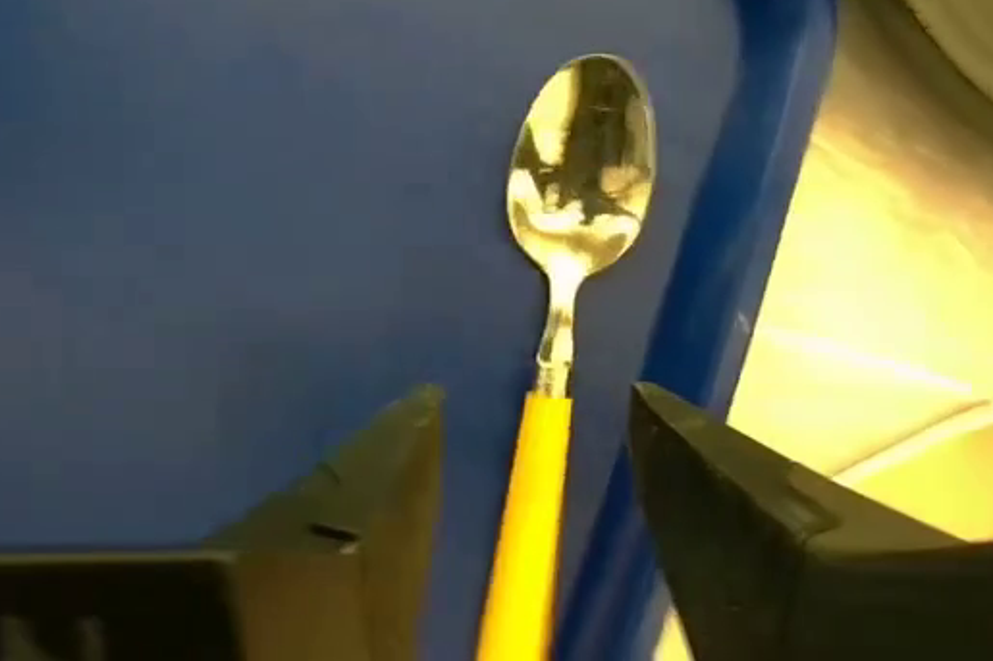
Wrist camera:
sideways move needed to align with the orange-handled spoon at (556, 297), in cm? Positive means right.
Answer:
+1
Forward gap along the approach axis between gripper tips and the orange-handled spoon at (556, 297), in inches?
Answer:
4
